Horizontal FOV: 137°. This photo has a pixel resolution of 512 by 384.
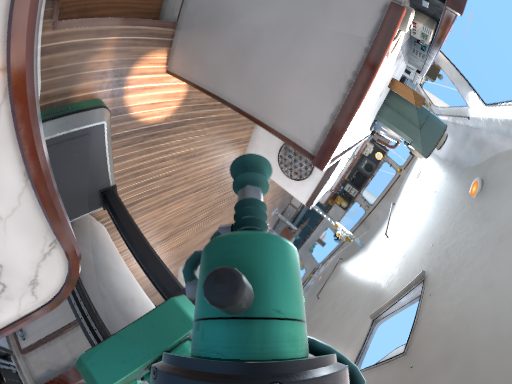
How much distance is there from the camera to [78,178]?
2.373 feet

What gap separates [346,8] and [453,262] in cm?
123.2

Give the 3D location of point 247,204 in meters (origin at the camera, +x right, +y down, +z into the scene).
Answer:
(-0.004, 0.006, 0.099)

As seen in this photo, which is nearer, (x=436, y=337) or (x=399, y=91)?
(x=436, y=337)

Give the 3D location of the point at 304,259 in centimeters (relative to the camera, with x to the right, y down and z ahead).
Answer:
(151.9, 211.5, 635.2)

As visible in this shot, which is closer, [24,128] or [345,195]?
[24,128]

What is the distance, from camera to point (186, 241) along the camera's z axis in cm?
249.6

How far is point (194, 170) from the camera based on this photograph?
5.877ft

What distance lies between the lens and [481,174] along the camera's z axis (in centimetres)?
81.6

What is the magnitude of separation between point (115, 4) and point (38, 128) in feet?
3.97

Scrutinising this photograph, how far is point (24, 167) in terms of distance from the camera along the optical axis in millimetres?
103

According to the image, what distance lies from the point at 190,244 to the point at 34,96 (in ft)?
9.02

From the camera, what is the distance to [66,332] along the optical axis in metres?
0.50

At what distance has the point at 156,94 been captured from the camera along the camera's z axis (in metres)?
1.05

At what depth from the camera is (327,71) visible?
0.54m

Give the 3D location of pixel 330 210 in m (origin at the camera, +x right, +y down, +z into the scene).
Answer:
(1.950, 0.484, 5.350)

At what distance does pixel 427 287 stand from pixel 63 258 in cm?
145.1

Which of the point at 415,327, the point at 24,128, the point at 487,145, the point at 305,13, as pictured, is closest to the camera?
the point at 24,128

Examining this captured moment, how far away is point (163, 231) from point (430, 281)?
222.5cm

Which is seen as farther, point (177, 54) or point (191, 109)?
point (191, 109)

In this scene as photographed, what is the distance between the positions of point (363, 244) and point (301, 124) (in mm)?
3879

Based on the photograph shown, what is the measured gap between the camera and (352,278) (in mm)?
2893

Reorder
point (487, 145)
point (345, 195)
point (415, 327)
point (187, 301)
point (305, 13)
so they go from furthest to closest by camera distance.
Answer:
1. point (345, 195)
2. point (487, 145)
3. point (415, 327)
4. point (305, 13)
5. point (187, 301)
